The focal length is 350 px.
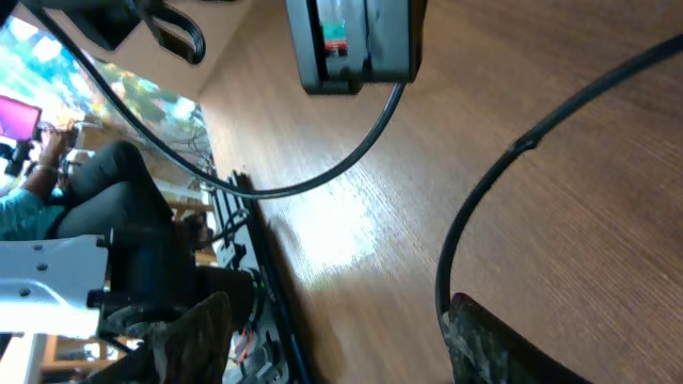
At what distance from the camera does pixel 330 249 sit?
0.349 m

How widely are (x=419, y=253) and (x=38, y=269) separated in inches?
10.87

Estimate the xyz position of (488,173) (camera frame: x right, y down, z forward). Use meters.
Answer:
(0.108, -0.012, 0.248)

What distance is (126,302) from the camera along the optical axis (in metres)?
0.249

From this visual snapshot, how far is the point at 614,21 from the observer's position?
22.6 cm

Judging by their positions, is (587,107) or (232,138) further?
(232,138)

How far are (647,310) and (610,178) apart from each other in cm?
7.4

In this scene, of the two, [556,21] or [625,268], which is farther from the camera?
[556,21]

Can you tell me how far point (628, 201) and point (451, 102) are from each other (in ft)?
0.481

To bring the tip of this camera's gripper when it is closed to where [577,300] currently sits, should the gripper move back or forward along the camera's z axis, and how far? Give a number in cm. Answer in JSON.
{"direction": "forward", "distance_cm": 10.4}

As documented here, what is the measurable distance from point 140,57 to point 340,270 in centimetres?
64.1

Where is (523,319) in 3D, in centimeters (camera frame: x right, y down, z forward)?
(11.6, 8.1, 21.5)

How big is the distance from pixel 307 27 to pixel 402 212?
240 mm

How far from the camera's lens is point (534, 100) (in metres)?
0.248

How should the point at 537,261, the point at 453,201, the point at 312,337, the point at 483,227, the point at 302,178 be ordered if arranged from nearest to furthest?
1. the point at 537,261
2. the point at 483,227
3. the point at 453,201
4. the point at 312,337
5. the point at 302,178

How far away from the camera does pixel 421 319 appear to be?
0.262 m

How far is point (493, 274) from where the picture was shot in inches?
9.24

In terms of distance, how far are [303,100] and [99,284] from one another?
312 millimetres

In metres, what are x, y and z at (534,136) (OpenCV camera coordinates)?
(0.134, -0.037, 0.235)

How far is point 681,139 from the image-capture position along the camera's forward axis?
187 mm

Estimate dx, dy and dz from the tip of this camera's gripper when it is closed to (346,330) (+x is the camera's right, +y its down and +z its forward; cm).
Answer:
(0.7, 9.0, 21.3)

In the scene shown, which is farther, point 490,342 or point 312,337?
point 312,337

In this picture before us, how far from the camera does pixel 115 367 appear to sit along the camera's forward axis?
0.189 ft

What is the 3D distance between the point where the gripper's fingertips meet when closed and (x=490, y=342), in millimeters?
40

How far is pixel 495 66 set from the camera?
277mm

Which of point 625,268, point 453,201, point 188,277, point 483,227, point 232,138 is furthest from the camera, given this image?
point 232,138

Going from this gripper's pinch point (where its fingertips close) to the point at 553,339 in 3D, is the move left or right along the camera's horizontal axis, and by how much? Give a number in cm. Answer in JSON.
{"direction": "right", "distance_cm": 12.6}
